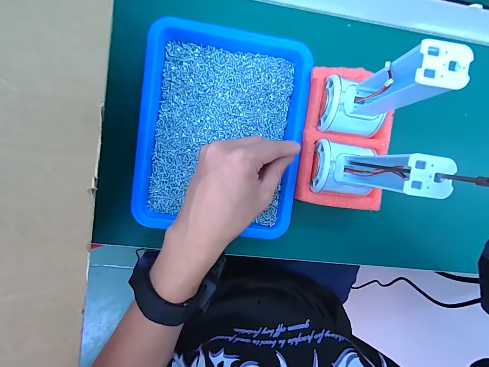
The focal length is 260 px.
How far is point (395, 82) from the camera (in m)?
0.20
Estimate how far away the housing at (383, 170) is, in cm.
22.1
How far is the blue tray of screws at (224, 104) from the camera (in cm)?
29.2
